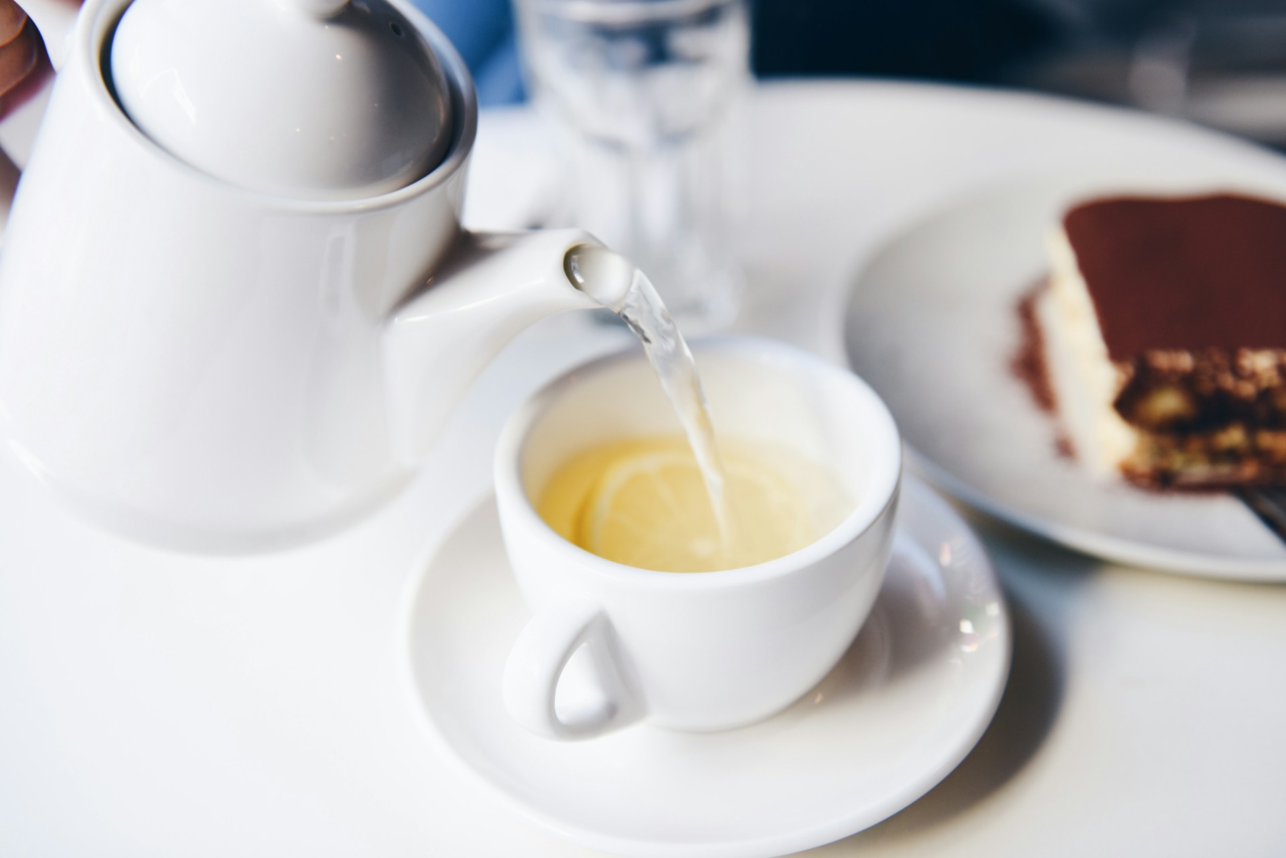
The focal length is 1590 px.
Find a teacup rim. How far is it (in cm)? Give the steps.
Position in the image: (712, 578)
Endpoints: (497, 473), (901, 466)
Span in pixels = √((901 − 497)² + (473 − 466)²) = 404 px
Real span ≈ 9.5 cm
Depth = focal length × real span / span in pixels = 1590 × 9.5 / 404 = 37.4 cm
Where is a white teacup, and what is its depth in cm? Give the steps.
Position in the image: (692, 613)
Endpoints: (518, 721), (862, 381)
Span in pixels = √((862 − 518)² + (721 − 381)²) = 484 px
Real span ≈ 11.1 cm
Depth = focal length × real span / span in pixels = 1590 × 11.1 / 484 = 36.5 cm
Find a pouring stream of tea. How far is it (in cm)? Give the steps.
Position in the image: (659, 350)
Endpoints: (592, 244), (728, 540)
Span in pixels = √((728 − 592)² + (540 − 244)²) = 326 px
Real span ≈ 7.7 cm
Depth = focal length × real span / span in pixels = 1590 × 7.7 / 326 = 37.6 cm
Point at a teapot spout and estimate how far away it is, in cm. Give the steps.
Position in the image: (471, 324)
Endpoints: (391, 430), (556, 229)
Span in pixels = √((556 − 391)² + (430 − 229)²) = 260 px
Real span ≈ 5.8 cm
Depth = focal length × real span / span in pixels = 1590 × 5.8 / 260 = 35.5 cm
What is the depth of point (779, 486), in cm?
43.2
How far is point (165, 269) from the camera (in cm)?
33.6
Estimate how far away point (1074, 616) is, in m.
0.431
